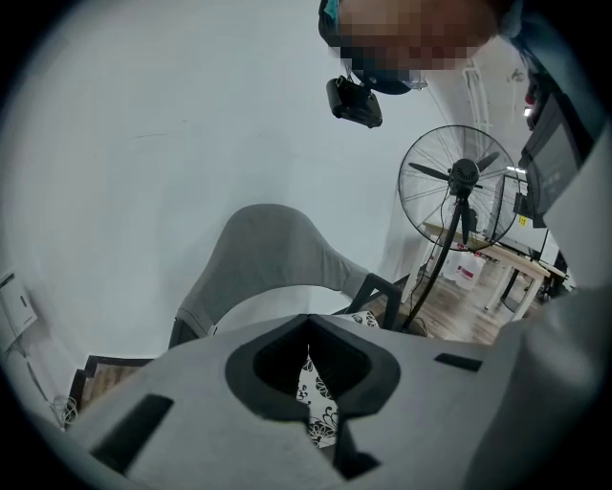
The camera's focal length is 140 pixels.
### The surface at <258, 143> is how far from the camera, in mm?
404 millimeters

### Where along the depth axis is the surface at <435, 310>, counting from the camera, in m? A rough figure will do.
1.05 meters

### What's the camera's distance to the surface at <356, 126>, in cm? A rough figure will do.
55 centimeters

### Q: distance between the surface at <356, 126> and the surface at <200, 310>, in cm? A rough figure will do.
88 centimeters

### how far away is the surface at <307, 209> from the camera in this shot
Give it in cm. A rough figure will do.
59 centimeters

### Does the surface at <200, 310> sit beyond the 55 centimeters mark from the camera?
No

